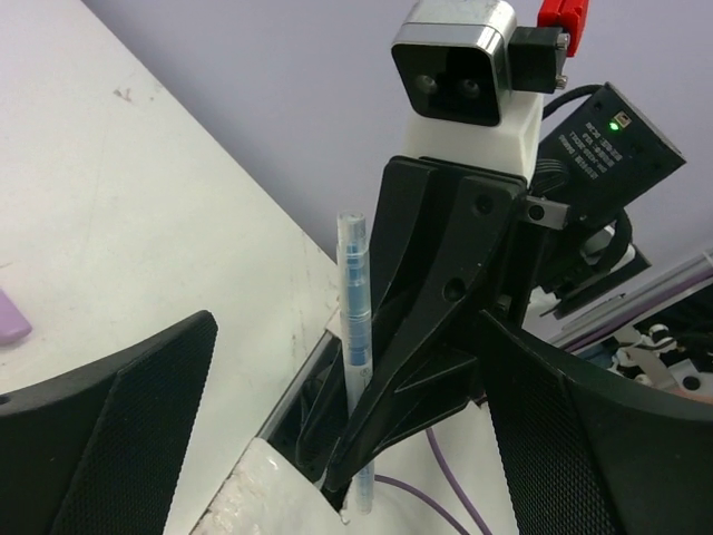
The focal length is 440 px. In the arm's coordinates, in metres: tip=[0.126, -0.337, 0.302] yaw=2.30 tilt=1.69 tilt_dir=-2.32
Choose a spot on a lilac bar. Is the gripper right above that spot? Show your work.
Lilac bar: pixel (16, 328)
Spot straight below the gripper: (339, 342)
Gap right in the picture ≈ -0.110 m
Gap up in the picture ≈ 0.136 m
Picture right, in the arm's axes = (cos(yaw), sin(yaw)) = (cos(2.30), sin(2.30)) = (-0.666, 0.746)
Picture up, in the arm's axes = (-sin(yaw), cos(yaw)) = (-0.746, -0.666)
Move = gap right * picture right + gap up * picture up = -0.110 * (-0.666, 0.746) + 0.136 * (-0.746, -0.666) = (-0.028, -0.173) m
Target = tip + move = (0.126, -0.337) + (-0.028, -0.173) = (0.098, -0.510) m
Length of the move = sqrt((-0.028)^2 + (-0.173)^2) = 0.175 m
Lined up (within 0.02 m)? 0.175 >= 0.02, so no
